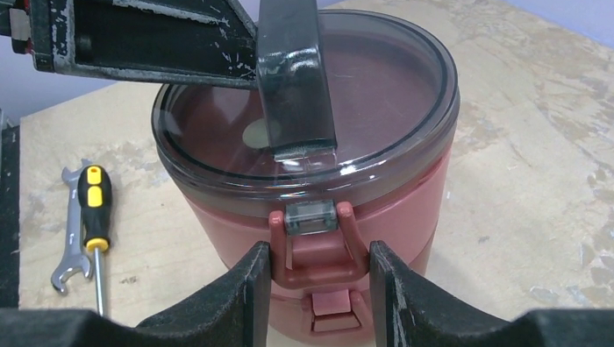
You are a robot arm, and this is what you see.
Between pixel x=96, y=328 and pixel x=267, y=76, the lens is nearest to pixel x=96, y=328.
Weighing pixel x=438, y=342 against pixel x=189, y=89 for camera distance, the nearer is pixel x=438, y=342.
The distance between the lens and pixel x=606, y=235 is 29.4 centimeters.
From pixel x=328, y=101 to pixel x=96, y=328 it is 11.0 centimeters.
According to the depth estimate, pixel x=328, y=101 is 13.7 centimeters from the camera.
